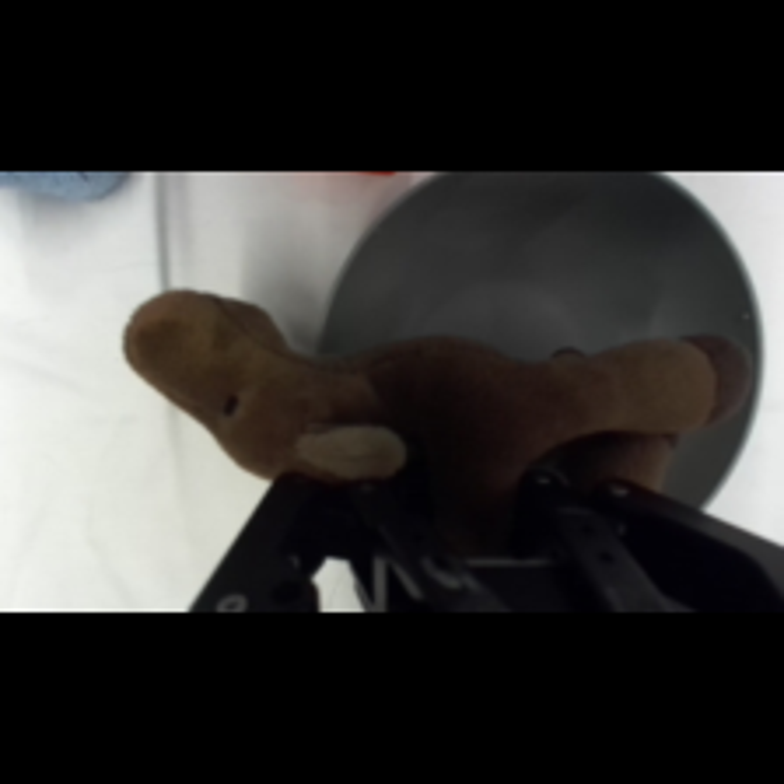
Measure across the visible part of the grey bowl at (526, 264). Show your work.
True size ≈ 16.1 cm
Edges: (359, 251), (749, 286)
Size in pixels = √((749 − 359)² + (286 − 251)²) = 392 px
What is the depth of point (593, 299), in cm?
21.0
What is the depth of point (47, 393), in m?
0.225
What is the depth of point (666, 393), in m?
0.118
